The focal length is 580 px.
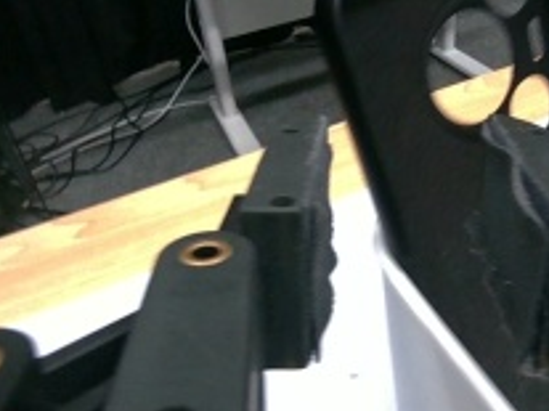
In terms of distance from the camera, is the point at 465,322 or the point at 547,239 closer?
the point at 547,239

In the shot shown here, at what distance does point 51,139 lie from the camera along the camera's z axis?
1814 millimetres

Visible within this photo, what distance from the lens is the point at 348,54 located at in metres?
0.126

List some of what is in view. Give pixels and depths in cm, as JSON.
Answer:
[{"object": "case", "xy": [391, 136], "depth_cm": 13.5}]

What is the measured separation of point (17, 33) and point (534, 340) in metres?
1.917

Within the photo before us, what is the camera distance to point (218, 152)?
64.29 inches

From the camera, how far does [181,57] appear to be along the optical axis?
6.509 feet

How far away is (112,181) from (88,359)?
157.3 centimetres

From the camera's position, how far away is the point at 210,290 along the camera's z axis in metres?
0.071

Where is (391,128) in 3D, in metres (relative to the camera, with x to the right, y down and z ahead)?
(0.028, -0.018, 0.134)

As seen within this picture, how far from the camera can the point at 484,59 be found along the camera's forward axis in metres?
1.756

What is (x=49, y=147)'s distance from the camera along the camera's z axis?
1.773 meters

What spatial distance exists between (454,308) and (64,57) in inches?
74.22

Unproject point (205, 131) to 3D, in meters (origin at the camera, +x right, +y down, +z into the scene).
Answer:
(-0.192, -0.218, 1.728)

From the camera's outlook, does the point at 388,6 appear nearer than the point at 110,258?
Yes

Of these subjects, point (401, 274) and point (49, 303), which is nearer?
point (401, 274)

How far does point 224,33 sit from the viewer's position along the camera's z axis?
1.636 meters
